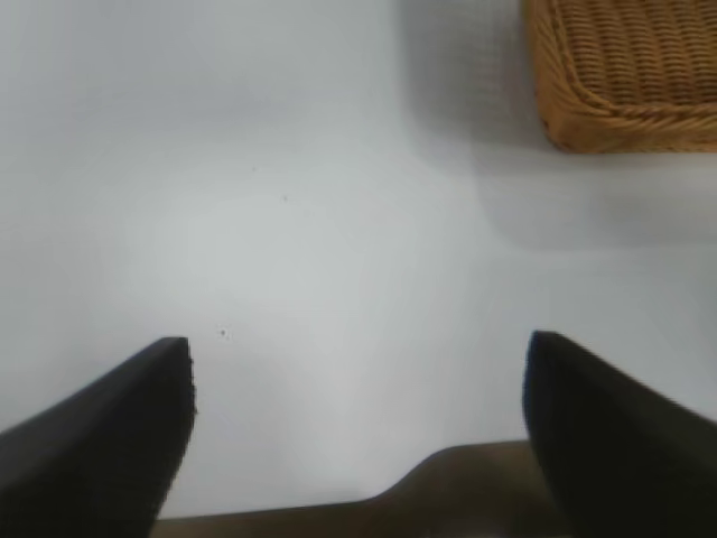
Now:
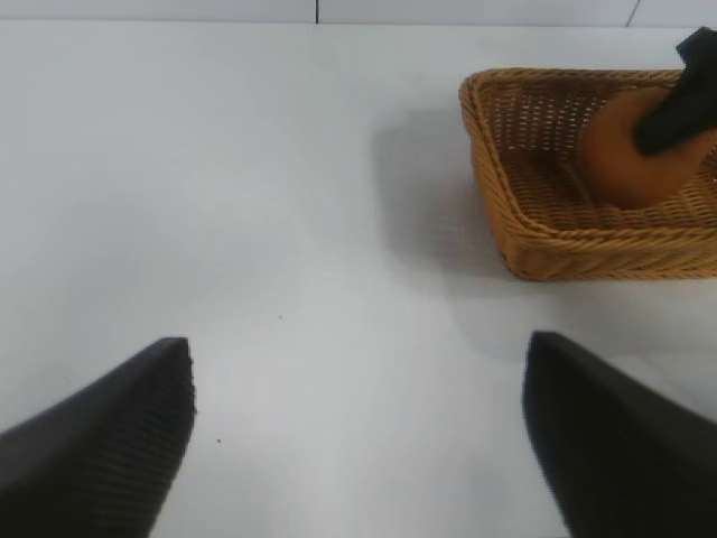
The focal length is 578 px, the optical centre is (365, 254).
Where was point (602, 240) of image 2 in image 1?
[674, 119]
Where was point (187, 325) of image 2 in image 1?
[180, 200]
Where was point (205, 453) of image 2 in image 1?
[208, 344]
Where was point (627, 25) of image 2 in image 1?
out of view
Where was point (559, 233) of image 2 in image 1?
[623, 110]
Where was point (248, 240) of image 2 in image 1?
[245, 95]
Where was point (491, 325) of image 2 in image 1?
[522, 206]
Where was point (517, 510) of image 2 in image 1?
hidden
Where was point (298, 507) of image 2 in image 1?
[307, 401]
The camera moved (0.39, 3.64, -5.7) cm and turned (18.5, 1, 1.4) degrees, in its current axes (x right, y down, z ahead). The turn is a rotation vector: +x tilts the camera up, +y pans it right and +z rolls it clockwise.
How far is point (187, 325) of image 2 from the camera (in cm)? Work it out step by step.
Same point in image 1: (180, 200)
Lens distortion: small
Corrected for the turn = (180, 200) rotated by (-18.5, -1, -1.4) degrees = (165, 394)
Shift in y = 394 - 325 = 69 px
Pixels from centre = 394 - 254 = 140 px
Depth = (focal length · move down - pixels from centre · move ahead) / shift = (578 · 3.64 - 140 · (-5.7)) / 69 = (2103.92 - (-798)) / 69 = 2901.92 / 69 = 42.1 cm
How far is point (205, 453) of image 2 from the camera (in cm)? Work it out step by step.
Same point in image 1: (208, 344)
Lens distortion: small
Corrected for the turn = (208, 344) rotated by (-18.5, -1, -1.4) degrees = (183, 559)
Shift in y = 559 - 453 = 106 px
Pixels from centre = 559 - 254 = 305 px
Depth = (focal length · move down - pixels from centre · move ahead) / shift = (578 · 3.64 - 305 · (-5.7)) / 106 = (2103.92 - (-1738.5)) / 106 = 3842.42 / 106 = 36.2 cm
